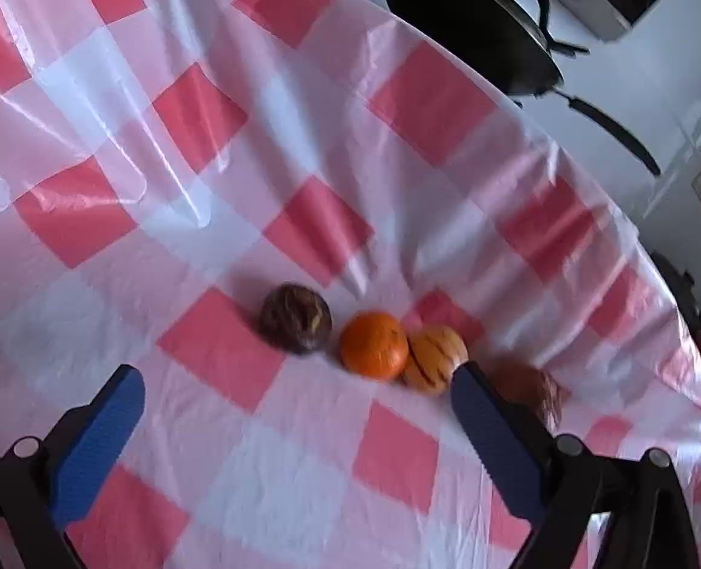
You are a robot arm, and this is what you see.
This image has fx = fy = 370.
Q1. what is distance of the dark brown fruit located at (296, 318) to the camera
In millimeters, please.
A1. Depth: 192 mm.

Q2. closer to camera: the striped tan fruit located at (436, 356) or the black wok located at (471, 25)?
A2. the striped tan fruit

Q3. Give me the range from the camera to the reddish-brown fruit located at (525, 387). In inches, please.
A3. Depth: 9.3 in.

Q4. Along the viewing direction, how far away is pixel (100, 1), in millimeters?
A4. It's about 128 mm away.

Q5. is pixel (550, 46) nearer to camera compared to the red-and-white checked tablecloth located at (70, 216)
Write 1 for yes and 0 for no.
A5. 0

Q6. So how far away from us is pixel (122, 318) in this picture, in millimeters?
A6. Depth: 151 mm.

